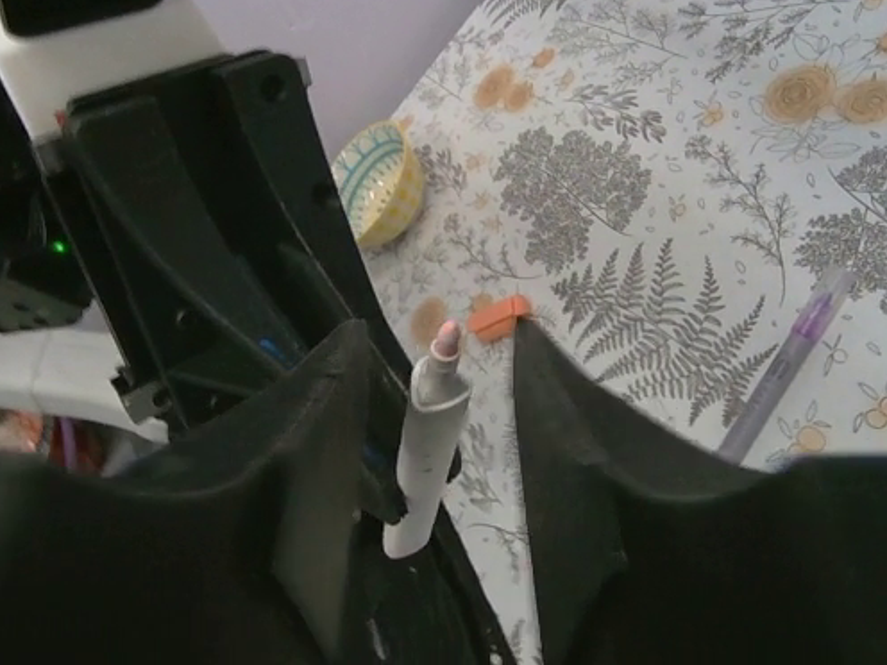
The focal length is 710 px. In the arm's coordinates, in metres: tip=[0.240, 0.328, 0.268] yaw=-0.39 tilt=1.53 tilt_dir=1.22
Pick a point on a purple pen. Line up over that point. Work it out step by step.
Purple pen: at (787, 363)
Spot straight below the gripper: (849, 551)
Gap right in the image ≈ 0.000 m
Gap up in the image ≈ 0.087 m
Image right, in the arm's axes = (cos(yaw), sin(yaw)) = (cos(-0.39), sin(-0.39)) = (0.925, -0.380)
Image up, in the arm's axes = (-sin(yaw), cos(yaw)) = (0.380, 0.925)
Move = gap right * image right + gap up * image up = 0.000 * (0.925, -0.380) + 0.087 * (0.380, 0.925) = (0.033, 0.080) m
New position = tip + move = (0.240, 0.328) + (0.033, 0.080) = (0.273, 0.408) m
Distance to move = sqrt(0.033^2 + 0.080^2) = 0.087 m
Lined up already (within 0.02 m)? 0.087 >= 0.02, so no
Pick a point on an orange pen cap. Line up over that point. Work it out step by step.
Orange pen cap: at (498, 319)
Spot straight below the gripper: (849, 551)
Gap right in the image ≈ -0.166 m
Gap up in the image ≈ 0.172 m
Image right, in the arm's axes = (cos(yaw), sin(yaw)) = (cos(-0.39), sin(-0.39)) = (0.925, -0.380)
Image up, in the arm's axes = (-sin(yaw), cos(yaw)) = (0.380, 0.925)
Move = gap right * image right + gap up * image up = -0.166 * (0.925, -0.380) + 0.172 * (0.380, 0.925) = (-0.088, 0.222) m
New position = tip + move = (0.240, 0.328) + (-0.088, 0.222) = (0.152, 0.550) m
Distance to move = sqrt((-0.088)^2 + 0.222^2) = 0.239 m
Lined up already (within 0.02 m)? 0.239 >= 0.02, so no
